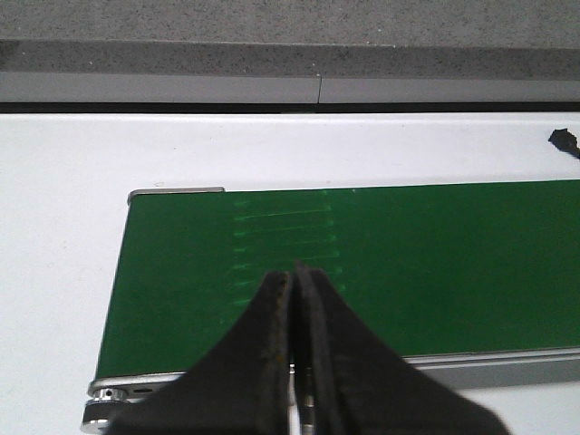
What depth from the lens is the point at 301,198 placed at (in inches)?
14.83

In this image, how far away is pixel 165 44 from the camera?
18.57 inches

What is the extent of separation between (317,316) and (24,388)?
336mm

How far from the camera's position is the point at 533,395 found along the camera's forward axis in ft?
1.13

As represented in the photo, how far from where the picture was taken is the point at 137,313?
1.001 ft

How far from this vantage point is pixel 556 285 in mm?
331

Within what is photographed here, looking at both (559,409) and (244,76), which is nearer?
(559,409)

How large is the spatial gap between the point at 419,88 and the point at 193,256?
358mm

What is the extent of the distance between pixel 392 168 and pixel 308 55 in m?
0.16

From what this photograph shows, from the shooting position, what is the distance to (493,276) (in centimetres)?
33.4

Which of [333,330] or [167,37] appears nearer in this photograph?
[333,330]

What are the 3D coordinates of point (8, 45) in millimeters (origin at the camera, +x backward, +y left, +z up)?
(-465, 293, 158)

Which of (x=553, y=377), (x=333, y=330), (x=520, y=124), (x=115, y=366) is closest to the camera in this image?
(x=333, y=330)

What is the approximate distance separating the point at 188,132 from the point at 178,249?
0.719ft

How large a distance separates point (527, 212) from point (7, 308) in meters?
0.44

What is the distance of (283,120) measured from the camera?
547 mm

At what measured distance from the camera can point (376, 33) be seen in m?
0.50

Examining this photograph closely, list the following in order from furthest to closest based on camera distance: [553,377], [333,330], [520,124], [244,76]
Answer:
[520,124], [244,76], [553,377], [333,330]

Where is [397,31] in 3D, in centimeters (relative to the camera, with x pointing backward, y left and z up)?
(-50.5, -12.0, 18.8)

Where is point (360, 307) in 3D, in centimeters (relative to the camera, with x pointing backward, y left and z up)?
(-31.3, -4.9, -7.8)

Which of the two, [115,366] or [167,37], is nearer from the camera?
[115,366]

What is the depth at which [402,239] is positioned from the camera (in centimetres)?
35.3

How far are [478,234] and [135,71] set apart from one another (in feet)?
1.28
